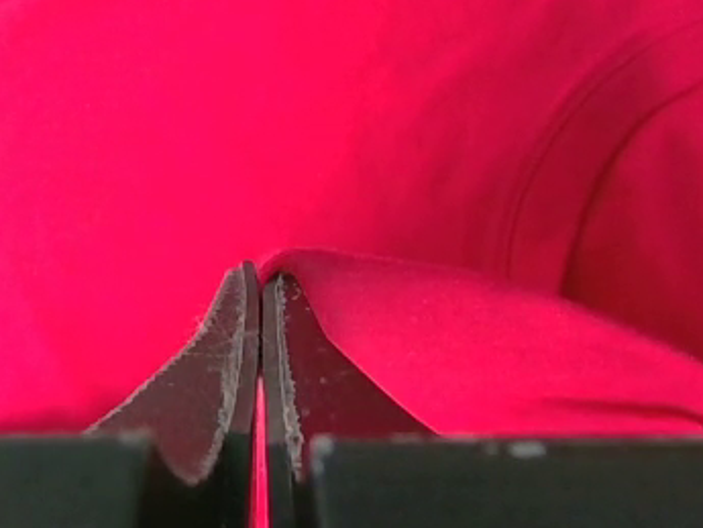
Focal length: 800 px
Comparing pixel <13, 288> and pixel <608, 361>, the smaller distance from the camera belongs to pixel <608, 361>.
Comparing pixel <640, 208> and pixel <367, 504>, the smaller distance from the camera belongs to pixel <367, 504>.
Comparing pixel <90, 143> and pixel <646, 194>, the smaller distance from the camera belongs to pixel <646, 194>.
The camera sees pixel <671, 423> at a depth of 25 cm.
